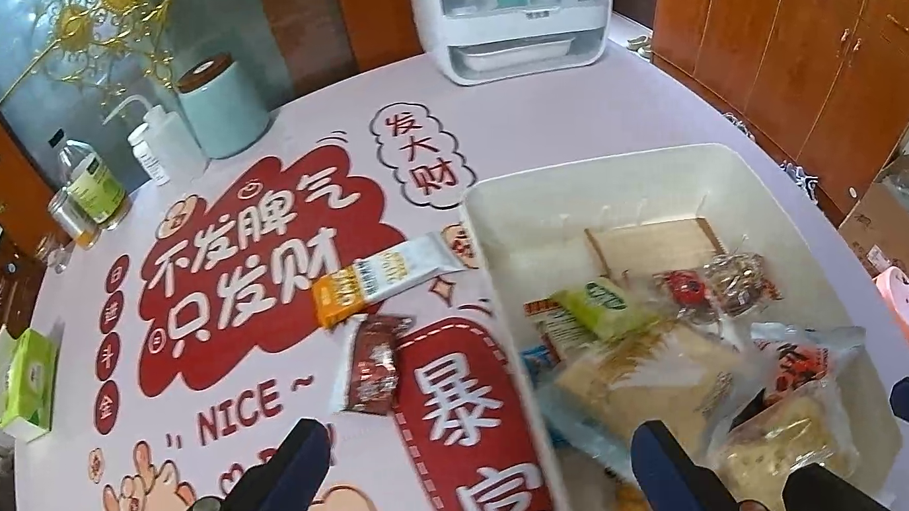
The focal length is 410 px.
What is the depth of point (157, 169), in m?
0.44
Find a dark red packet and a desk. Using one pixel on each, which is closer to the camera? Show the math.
Dark red packet: pixel (370, 373), depth ≈ 29.0 cm
Desk: pixel (644, 112), depth ≈ 44.1 cm
Depths: 29.0 < 44.1
Closer: dark red packet
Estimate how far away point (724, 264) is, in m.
0.29
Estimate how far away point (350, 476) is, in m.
0.27
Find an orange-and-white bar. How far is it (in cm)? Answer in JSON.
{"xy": [380, 280], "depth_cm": 32.0}
